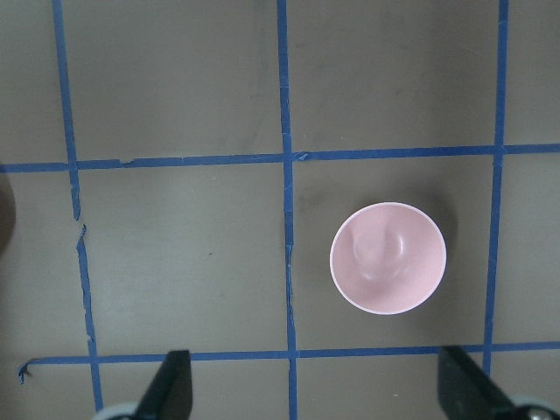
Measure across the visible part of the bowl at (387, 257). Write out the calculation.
Actual span ≈ 12.0 cm
Opposite edges: (329, 258), (445, 258)
Apparent span = 445 − 329 = 116 px
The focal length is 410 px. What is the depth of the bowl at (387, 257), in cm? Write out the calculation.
Depth = focal length × actual span / apparent span = 410 × 12.0 / 116 = 42.4 cm
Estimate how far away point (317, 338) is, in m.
0.490
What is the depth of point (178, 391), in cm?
12.7
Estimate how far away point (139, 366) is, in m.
0.497
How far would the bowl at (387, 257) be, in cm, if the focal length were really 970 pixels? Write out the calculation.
Depth = focal length × actual span / apparent span = 970 × 12.0 / 116 = 100.3 cm
